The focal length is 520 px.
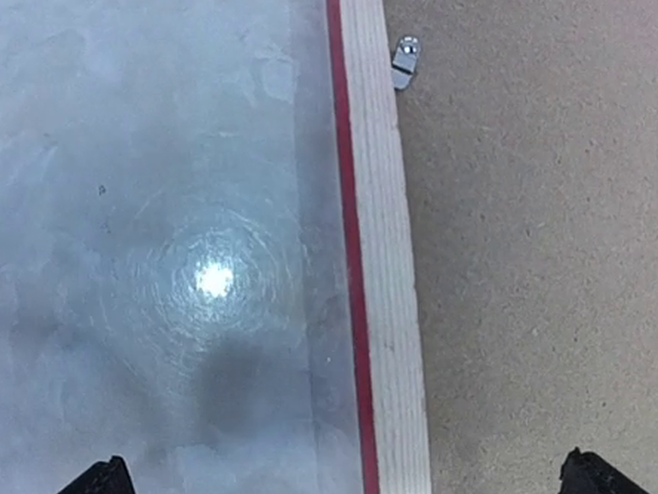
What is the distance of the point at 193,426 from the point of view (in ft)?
0.490

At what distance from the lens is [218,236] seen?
16.1 centimetres

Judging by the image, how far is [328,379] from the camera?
15.9 centimetres

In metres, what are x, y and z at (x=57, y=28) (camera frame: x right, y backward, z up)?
(-0.100, -0.163, 0.079)

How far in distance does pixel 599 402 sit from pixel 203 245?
0.486 feet

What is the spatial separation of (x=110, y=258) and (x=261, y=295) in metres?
0.049

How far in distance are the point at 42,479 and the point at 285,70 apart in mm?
159

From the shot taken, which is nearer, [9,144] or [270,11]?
[9,144]

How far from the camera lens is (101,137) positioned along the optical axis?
0.523 feet

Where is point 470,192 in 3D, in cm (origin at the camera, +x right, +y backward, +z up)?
(4.8, -17.4, 1.9)

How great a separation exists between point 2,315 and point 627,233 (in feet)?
0.739

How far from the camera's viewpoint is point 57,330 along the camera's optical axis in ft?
0.480

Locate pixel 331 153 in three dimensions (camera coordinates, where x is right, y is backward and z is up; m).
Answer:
(0.001, -0.173, 0.031)

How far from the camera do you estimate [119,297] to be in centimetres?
15.2

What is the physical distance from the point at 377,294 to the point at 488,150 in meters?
0.071

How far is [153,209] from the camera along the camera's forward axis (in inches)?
6.25

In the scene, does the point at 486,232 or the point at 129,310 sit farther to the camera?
the point at 486,232

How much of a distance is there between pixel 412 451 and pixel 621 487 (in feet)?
0.251

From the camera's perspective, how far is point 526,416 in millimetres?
162

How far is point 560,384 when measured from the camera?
0.544 feet
